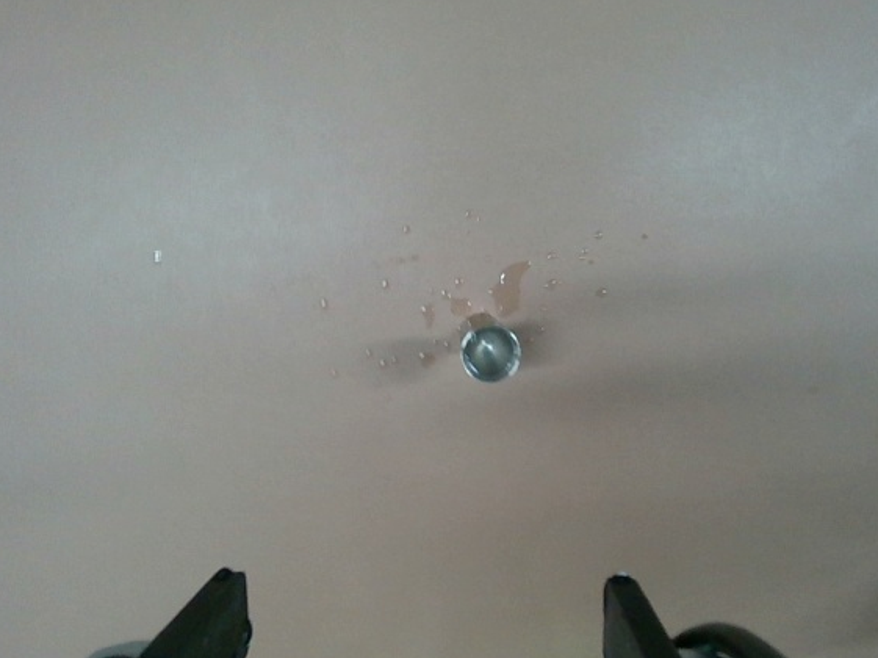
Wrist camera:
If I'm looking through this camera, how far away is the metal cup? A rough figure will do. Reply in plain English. Looking through the camera, the metal cup is about 496 mm away.
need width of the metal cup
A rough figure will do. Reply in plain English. In reality, the metal cup is 49 mm wide.
